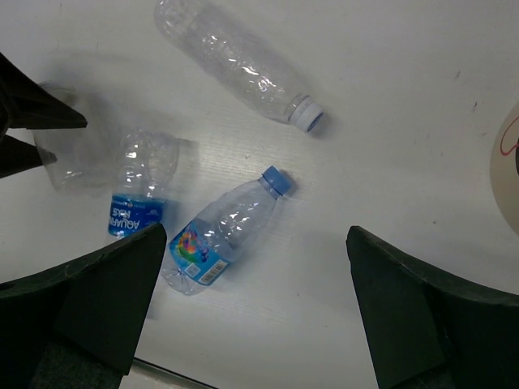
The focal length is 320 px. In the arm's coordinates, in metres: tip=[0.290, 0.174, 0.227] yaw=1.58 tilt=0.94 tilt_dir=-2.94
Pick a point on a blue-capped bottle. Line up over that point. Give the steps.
Blue-capped bottle: at (216, 237)
Going straight down, the gripper lands at: (310, 218)
Gap right in the picture ≈ -0.085 m
Gap up in the picture ≈ -0.018 m
Picture right, in the arm's axes = (cos(yaw), sin(yaw)) = (cos(1.58), sin(1.58)) = (-0.009, 1.000)
Picture up, in the arm's axes = (-sin(yaw), cos(yaw)) = (-1.000, -0.009)
Move = gap right × picture right + gap up × picture up = -0.085 × (-0.009, 1.000) + (-0.018) × (-1.000, -0.009) = (0.019, -0.085) m
New position = tip + move = (0.290, 0.174) + (0.019, -0.085) = (0.309, 0.089) m
Distance to move = √(0.019² + (-0.085)²) = 0.087 m
Lined up before the move (within 0.02 m)? 0.087 ≥ 0.02, so no
